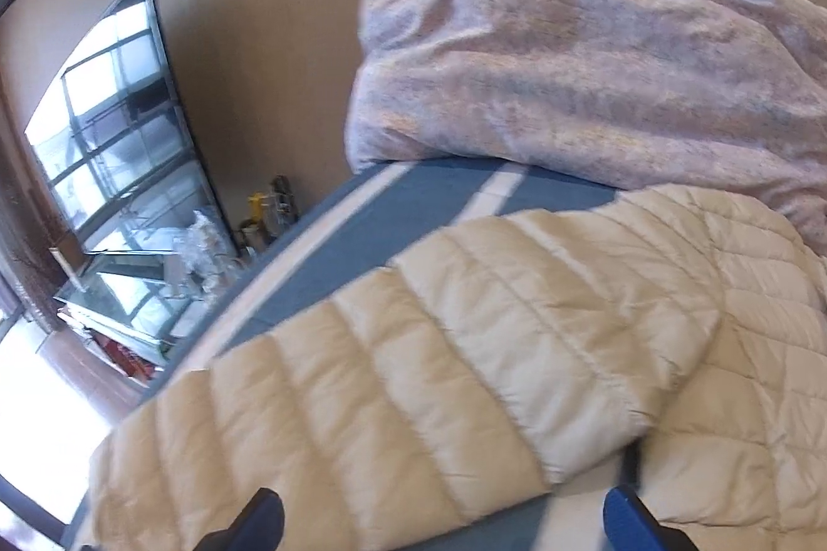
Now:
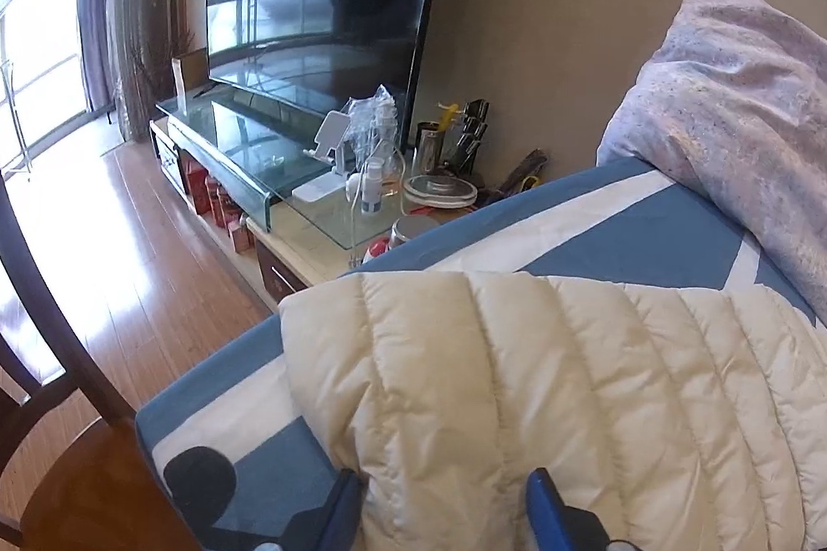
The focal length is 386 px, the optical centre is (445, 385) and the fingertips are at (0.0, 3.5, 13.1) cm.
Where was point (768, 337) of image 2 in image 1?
[434, 279]
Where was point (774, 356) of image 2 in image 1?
[442, 294]
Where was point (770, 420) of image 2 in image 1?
[429, 366]
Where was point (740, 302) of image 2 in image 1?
[405, 262]
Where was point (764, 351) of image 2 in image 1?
[428, 296]
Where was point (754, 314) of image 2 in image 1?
[417, 264]
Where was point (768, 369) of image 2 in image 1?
[439, 311]
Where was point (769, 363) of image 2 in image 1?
[437, 305]
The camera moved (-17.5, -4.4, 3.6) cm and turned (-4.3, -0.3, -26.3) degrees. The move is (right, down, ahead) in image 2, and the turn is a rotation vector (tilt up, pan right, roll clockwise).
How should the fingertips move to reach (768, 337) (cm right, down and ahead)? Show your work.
Match in image 1: (434, 279)
Lens distortion: too large to triangulate
Depth ~ 17.7 cm
Right of the camera ~ 20.2 cm
Down from the camera ~ -3.0 cm
From the fingertips = (right, down, depth) - fingertips = (20.2, -3.0, 17.7) - (0.0, 3.5, 13.1) = (20.2, -6.5, 4.6) cm
If I closed now, would that point be between the fingertips? no
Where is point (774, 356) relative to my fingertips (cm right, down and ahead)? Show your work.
Match in image 1: (442, 294)
Lens distortion: too large to triangulate
Depth ~ 17.1 cm
Right of the camera ~ 20.1 cm
Down from the camera ~ -1.7 cm
From the fingertips = (right, down, depth) - fingertips = (20.1, -1.7, 17.1) - (0.0, 3.5, 13.1) = (20.1, -5.2, 4.0) cm
If I closed now, would that point be between the fingertips? no
